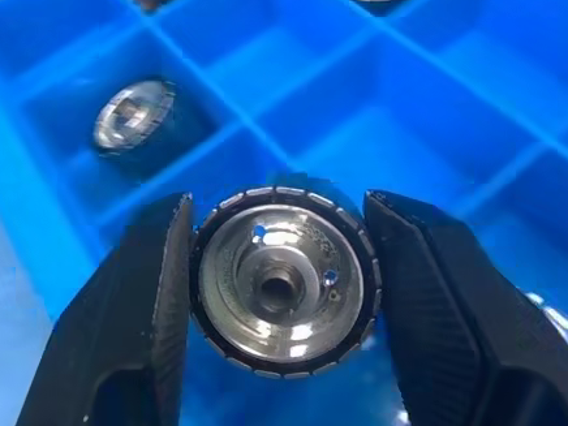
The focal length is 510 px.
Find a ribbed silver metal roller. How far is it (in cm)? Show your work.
Location: (283, 267)
Opposite edges: (285, 188), (285, 377)
Size in the image = 377 - 188 = 189 px
Physical size ≈ 3.2 cm
Depth = focal length · physical size / size in the image = 510 · 3.2 / 189 = 8.6 cm
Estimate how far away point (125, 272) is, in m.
0.069
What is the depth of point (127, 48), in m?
0.168
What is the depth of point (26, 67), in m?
0.200
